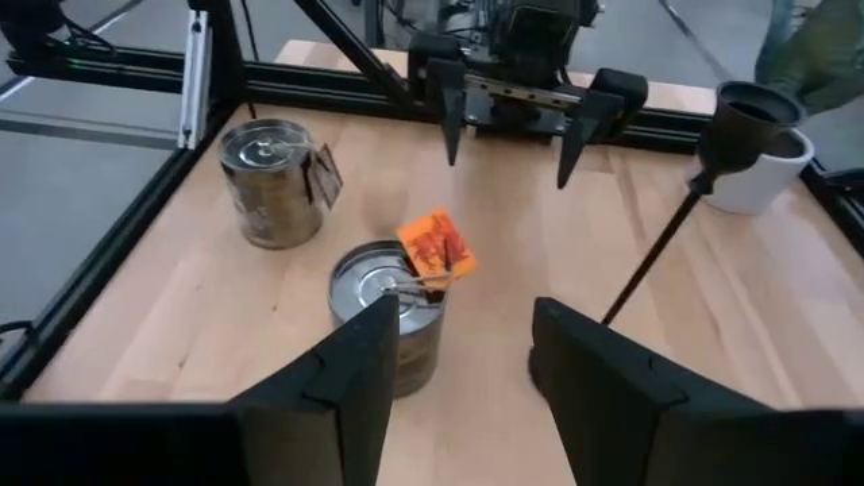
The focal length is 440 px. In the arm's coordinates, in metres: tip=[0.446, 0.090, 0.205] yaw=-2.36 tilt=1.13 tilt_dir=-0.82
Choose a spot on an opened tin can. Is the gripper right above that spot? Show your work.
Opened tin can: at (361, 285)
Where the gripper would land: below the picture
Error right in the picture ≈ -0.046 m
Error up in the picture ≈ 0.108 m
Picture right, in the arm's axes = (cos(yaw), sin(yaw)) = (cos(-2.36), sin(-2.36)) = (-0.710, -0.704)
Picture up, in the arm's axes = (-sin(yaw), cos(yaw)) = (0.704, -0.710)
Move = error right * picture right + error up * picture up = -0.046 * (-0.710, -0.704) + 0.108 * (0.704, -0.710) = (0.109, -0.044) m
Goal = tip + move = (0.446, 0.090) + (0.109, -0.044) = (0.555, 0.046) m
Length of the move = sqrt(0.109^2 + (-0.044)^2) = 0.118 m
Lined up (within 0.02 m)? 0.118 >= 0.02, so no
